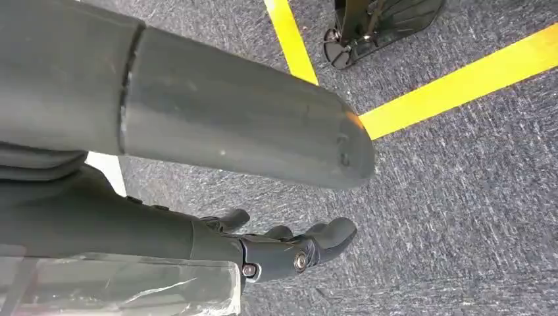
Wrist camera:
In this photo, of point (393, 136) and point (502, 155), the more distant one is point (393, 136).
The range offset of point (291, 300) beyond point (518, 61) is thirty-three centimetres.
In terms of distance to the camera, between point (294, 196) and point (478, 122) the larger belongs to point (294, 196).
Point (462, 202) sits fifty-two centimetres from the camera.
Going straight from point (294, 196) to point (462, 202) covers thirty-eight centimetres.
